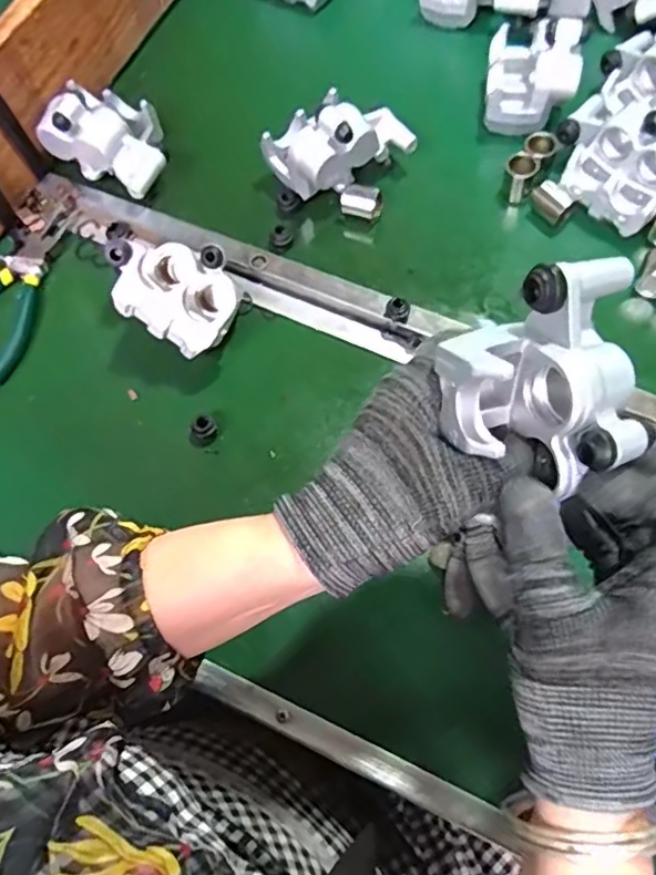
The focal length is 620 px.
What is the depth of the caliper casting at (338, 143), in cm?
48.2
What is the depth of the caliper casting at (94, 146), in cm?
49.5
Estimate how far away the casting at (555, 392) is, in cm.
25.6
